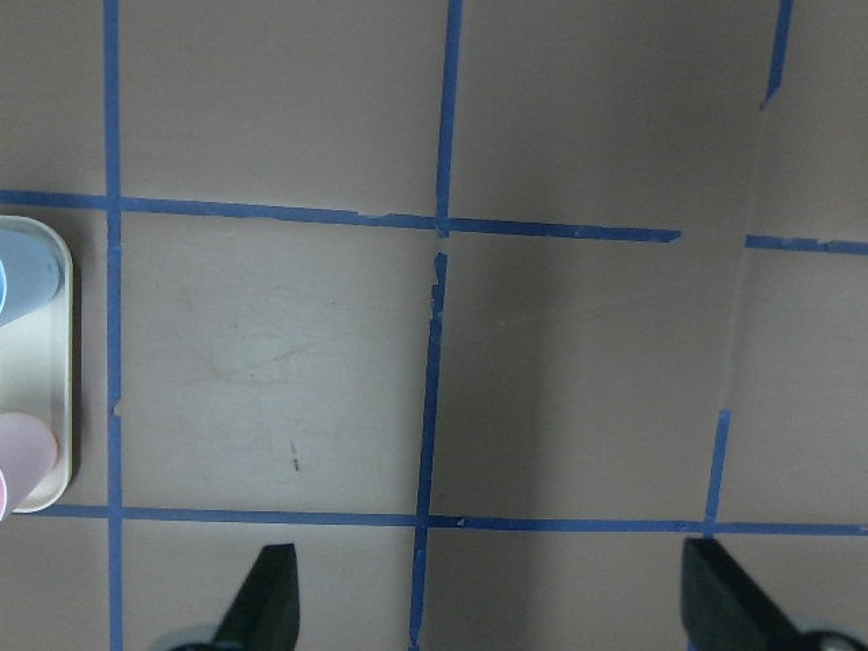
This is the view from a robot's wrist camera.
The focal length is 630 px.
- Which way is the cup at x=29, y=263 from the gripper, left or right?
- Left
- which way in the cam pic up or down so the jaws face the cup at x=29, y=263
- Up
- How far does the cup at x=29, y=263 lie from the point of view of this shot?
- 41.0 centimeters
